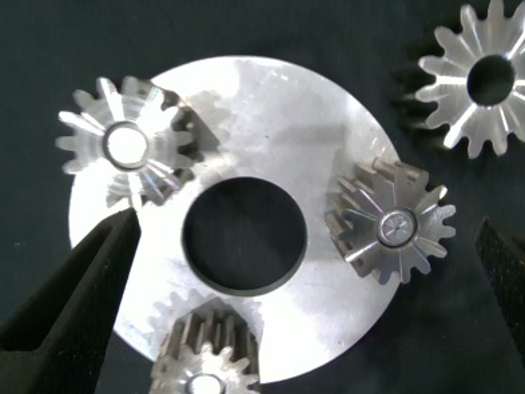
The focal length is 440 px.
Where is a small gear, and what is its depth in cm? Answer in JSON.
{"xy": [128, 146], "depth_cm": 13.6}
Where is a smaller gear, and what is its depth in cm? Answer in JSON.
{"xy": [206, 382], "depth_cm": 16.1}
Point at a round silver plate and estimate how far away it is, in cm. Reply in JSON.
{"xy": [286, 128], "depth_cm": 16.4}
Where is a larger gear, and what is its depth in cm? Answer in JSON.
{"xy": [496, 47], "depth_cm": 13.8}
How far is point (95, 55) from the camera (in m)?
0.159
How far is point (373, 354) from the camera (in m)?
0.204
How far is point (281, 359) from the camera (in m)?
0.193
